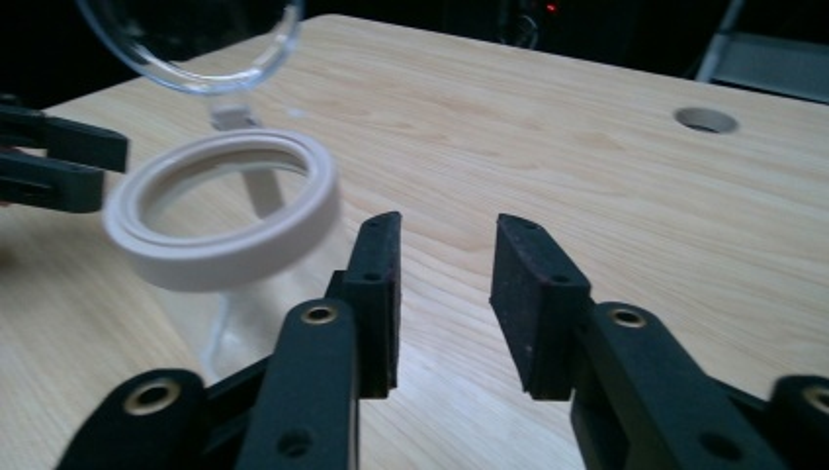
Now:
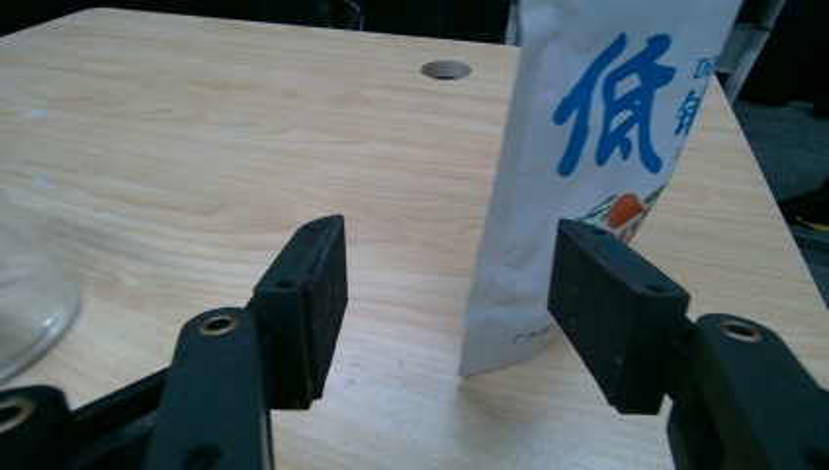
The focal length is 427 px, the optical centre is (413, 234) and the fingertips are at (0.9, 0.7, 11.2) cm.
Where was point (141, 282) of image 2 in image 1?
[416, 316]
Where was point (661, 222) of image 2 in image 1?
out of view
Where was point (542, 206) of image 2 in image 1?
out of view
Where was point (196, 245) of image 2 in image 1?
[463, 285]
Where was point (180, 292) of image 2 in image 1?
[456, 338]
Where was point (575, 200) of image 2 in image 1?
out of view
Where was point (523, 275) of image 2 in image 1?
out of view
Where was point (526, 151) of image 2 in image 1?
out of view
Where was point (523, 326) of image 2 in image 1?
out of view
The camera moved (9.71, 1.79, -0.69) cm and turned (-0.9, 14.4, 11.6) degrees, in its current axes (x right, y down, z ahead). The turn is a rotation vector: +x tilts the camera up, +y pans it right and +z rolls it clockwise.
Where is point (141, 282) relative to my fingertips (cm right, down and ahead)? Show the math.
In image 1: (416, 316)
Lens distortion: small
With the camera's turn undone = (416, 316) rotated by (0.9, -14.4, -11.6) degrees = (324, 320)
Parallax in x = 324 - 141 = 183 px
Pixels from centre = 324 - 413 = -89 px
Depth = (focal length * move right - pixels from centre * move ahead) / parallax = (427 * 9.71 - (-89) * (-0.69)) / 183 = (4146.17 - 61.41) / 183 = 4084.76 / 183 = 22.3 cm
Right of the camera: about -14.4 cm
Down from the camera: about 2.5 cm
From the fingertips = (right, down, depth) - fingertips = (-14.4, 2.5, 22.3) - (0.9, 0.7, 11.2) = (-15.3, 1.8, 11.1) cm
Between the fingers? no
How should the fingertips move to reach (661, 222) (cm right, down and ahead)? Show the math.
In image 1: out of view, so can't triangulate
Depth: about 24.8 cm
Right of the camera = (x - centre x) * depth / focal length = (661 - 413) * 24.8 / 427 = 14.4 cm
Down from the camera = (y - centre y) * depth / focal length = (222 - 234) * 24.8 / 427 = -0.7 cm
From the fingertips = (right, down, depth) - fingertips = (14.4, -0.7, 24.8) - (0.9, 0.7, 11.2) = (13.5, -1.4, 13.6) cm
Between the fingers? no
